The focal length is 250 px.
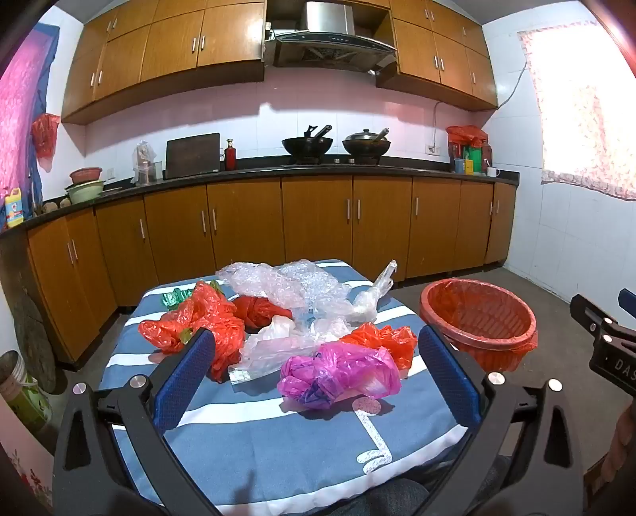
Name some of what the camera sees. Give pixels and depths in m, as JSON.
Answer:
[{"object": "pink bag", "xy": [338, 373], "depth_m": 0.219}]

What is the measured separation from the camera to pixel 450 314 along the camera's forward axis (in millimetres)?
558

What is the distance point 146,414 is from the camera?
47 millimetres

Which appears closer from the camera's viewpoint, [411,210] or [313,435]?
[313,435]

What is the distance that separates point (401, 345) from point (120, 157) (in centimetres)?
217.6

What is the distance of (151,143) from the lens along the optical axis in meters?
1.381

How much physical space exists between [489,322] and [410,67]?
1688 millimetres

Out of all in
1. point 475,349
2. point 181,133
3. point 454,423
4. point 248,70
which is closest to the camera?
point 454,423

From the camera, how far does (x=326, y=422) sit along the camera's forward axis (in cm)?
22.5

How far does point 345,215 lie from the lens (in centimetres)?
129.5

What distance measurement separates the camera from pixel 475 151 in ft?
5.463

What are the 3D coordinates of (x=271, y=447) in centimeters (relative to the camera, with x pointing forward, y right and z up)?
(19.2, -4.7, -19.4)

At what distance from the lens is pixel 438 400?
235mm

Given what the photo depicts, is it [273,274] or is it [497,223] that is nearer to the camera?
[273,274]

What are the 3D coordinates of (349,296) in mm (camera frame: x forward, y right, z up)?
(494, 66, -77)

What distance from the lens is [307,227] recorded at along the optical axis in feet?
4.186

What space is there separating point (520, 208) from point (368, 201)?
1433 mm

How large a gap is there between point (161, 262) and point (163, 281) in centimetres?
11.1
